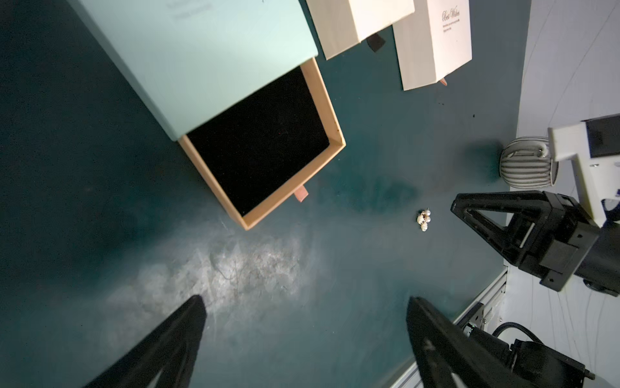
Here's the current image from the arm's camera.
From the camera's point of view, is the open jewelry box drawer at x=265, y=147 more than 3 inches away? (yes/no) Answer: yes
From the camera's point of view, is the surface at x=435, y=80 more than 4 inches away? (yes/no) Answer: yes
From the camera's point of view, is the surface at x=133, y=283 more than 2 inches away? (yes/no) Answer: yes
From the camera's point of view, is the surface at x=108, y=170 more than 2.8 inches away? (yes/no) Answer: yes
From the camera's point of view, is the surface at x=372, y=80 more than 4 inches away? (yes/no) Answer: yes
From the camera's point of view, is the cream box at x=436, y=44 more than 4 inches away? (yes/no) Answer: yes
